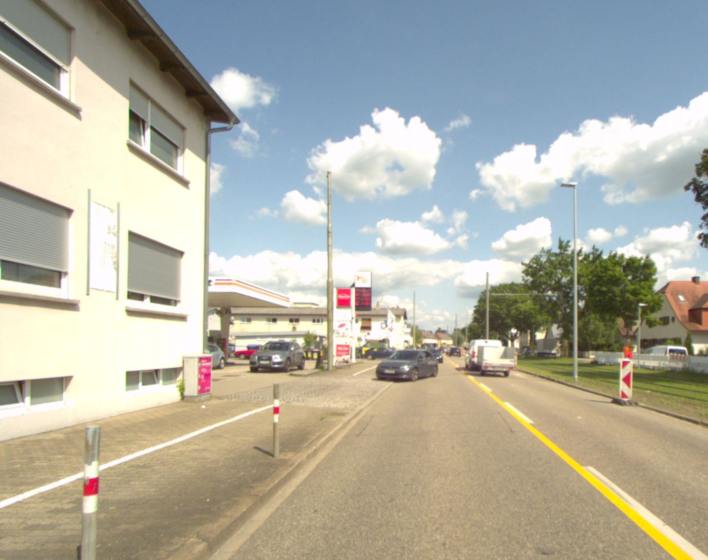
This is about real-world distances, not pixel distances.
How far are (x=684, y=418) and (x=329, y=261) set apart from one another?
19.3 meters

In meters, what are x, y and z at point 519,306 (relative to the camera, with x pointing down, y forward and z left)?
(3.88, 63.85, -25.46)

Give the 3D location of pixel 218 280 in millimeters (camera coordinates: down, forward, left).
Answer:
(247, 25463, 6831)

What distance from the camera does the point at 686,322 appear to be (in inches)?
1742

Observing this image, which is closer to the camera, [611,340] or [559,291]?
[559,291]

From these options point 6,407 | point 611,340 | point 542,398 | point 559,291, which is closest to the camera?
point 6,407

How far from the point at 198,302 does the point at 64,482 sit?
971 cm

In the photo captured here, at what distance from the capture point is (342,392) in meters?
15.1

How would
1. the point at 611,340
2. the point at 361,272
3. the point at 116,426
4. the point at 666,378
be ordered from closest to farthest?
the point at 116,426 → the point at 666,378 → the point at 361,272 → the point at 611,340

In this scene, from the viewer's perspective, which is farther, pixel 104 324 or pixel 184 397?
pixel 184 397

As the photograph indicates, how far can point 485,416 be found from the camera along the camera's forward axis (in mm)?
8993

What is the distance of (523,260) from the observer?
5054 centimetres

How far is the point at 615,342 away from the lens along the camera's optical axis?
53892 millimetres

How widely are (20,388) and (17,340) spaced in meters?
0.69

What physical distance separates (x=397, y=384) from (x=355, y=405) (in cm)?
717

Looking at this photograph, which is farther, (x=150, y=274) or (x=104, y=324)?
(x=150, y=274)

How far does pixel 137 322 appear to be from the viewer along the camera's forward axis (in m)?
9.76

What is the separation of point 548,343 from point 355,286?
33962mm

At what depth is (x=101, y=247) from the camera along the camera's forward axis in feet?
29.5

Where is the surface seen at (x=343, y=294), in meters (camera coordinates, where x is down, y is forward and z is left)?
(1.29, 36.33, 0.44)

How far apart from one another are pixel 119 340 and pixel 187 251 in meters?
3.12

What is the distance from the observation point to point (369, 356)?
46.2 m

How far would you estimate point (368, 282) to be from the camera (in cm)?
3592
